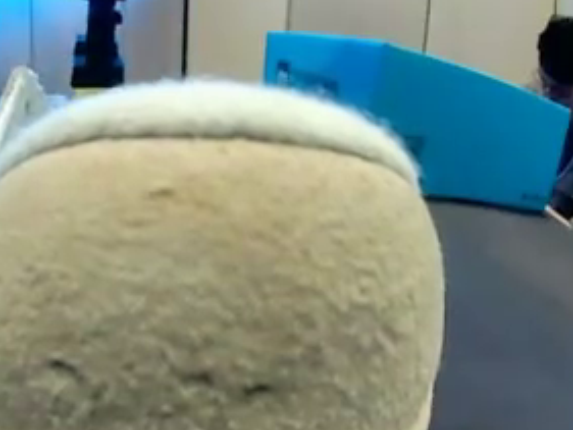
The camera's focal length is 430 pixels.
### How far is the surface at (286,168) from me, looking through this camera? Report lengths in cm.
Close to 4.9 cm.

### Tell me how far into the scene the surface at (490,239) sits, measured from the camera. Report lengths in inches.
The surface at (490,239) sits about 14.4 in away.

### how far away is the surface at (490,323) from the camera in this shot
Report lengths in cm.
23.7 cm or so.

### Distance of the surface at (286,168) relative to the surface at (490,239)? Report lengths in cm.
Looks like 37.0 cm.

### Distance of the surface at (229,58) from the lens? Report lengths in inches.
About 77.8 in from the camera.

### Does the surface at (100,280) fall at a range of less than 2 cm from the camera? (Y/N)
N

